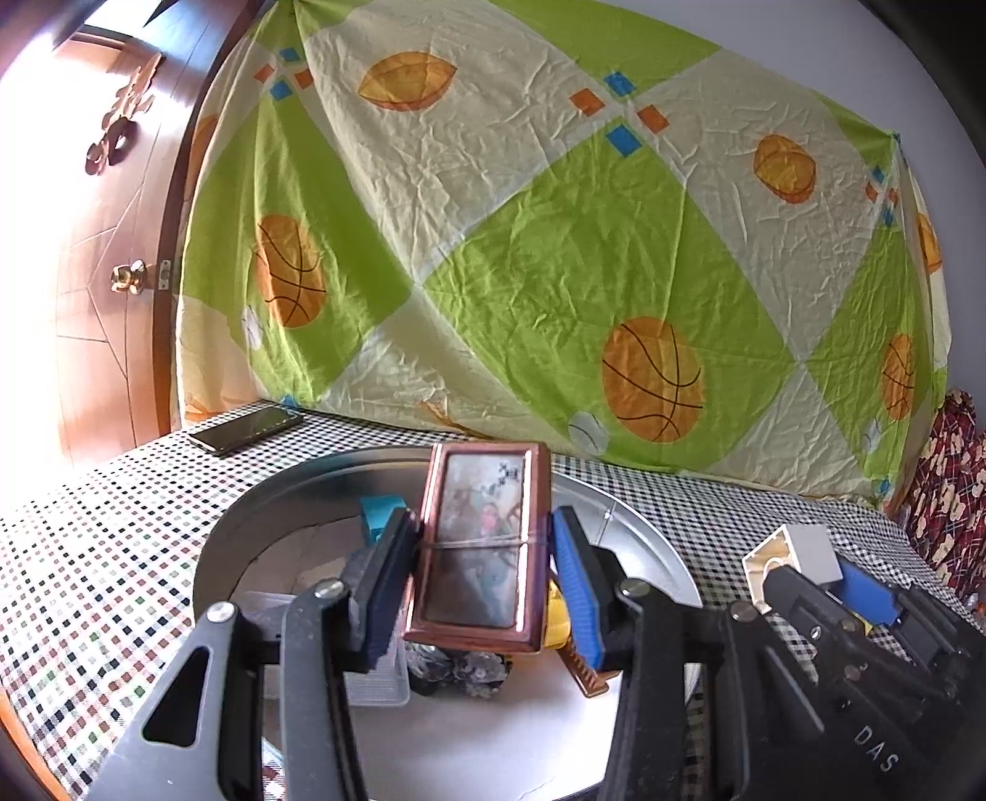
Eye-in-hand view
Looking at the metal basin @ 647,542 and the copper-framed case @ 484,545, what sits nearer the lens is the copper-framed case.
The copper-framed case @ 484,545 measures 1.6 inches across.
